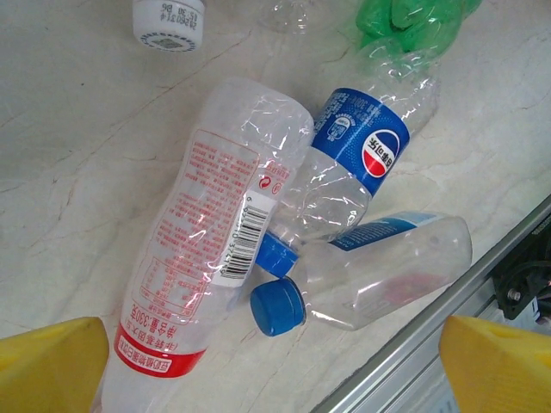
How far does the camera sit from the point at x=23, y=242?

0.161 m.

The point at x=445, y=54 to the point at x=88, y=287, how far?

0.317 m.

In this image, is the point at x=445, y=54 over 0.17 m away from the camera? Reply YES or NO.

YES.

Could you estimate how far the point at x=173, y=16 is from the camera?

0.137 m.

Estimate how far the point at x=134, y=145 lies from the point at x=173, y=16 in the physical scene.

0.070 m.

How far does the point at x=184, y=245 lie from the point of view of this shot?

0.146 m.

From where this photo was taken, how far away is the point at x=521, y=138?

0.354 m.

